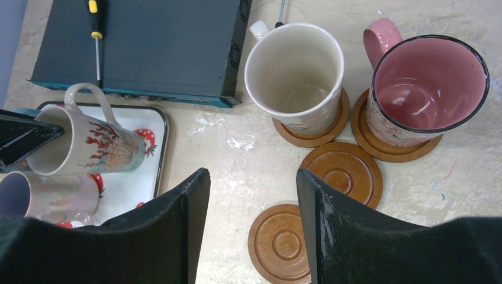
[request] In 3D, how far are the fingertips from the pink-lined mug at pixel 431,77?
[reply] roughly 24.7 cm
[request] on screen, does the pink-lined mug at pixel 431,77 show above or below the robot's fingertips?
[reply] above
